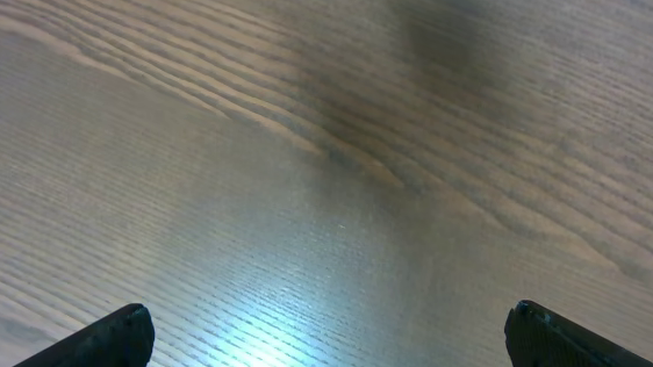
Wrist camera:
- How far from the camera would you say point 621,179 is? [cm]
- around 27 centimeters
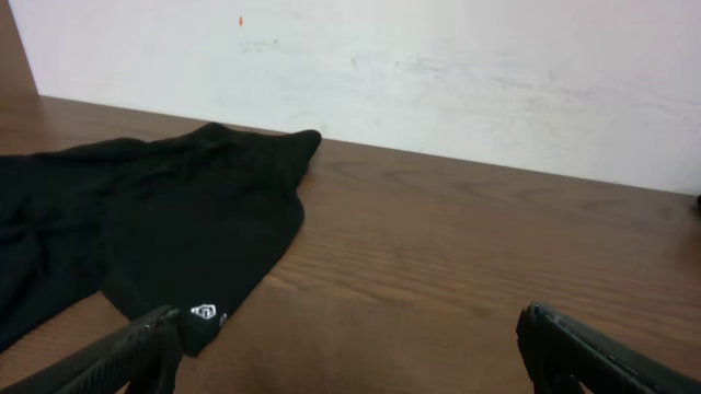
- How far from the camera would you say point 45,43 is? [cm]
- around 57 centimeters
